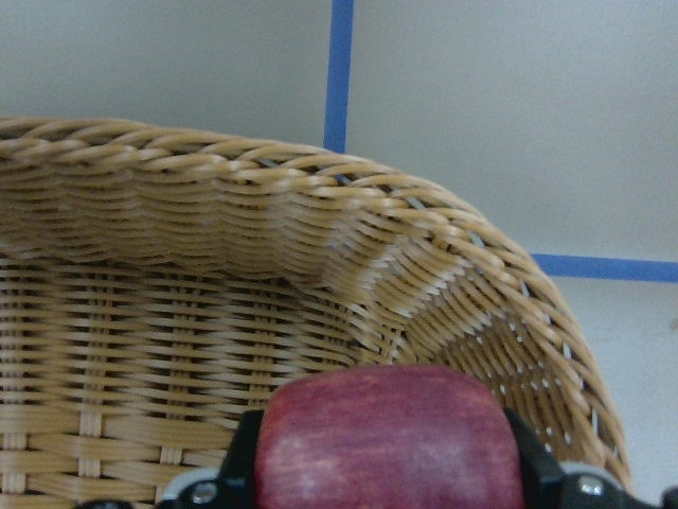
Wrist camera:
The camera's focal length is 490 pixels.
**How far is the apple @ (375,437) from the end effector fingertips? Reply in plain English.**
It's 3.7cm.

